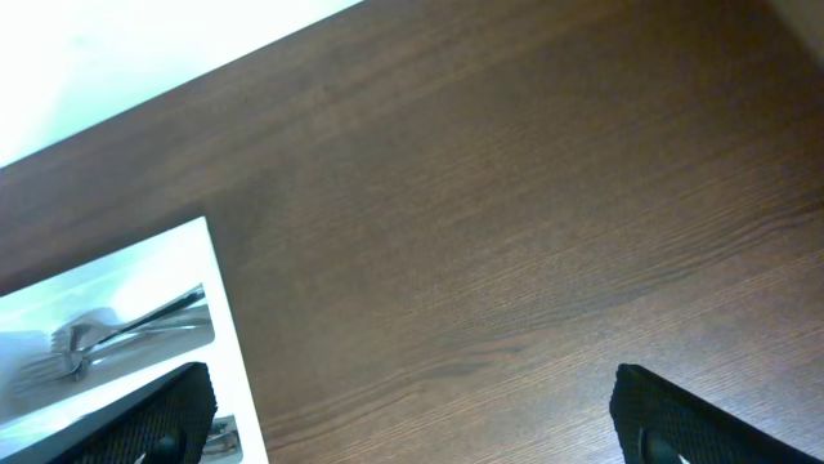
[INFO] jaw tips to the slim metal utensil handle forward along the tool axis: 271 millimeters
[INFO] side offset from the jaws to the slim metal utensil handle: 242 millimeters left
